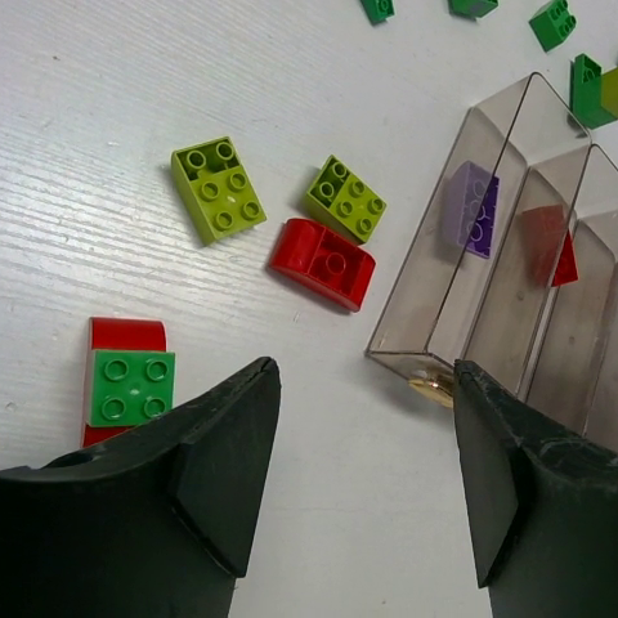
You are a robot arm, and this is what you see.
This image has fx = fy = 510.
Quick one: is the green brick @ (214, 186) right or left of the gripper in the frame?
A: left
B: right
A

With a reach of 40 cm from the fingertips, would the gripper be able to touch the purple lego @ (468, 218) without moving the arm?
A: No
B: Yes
B

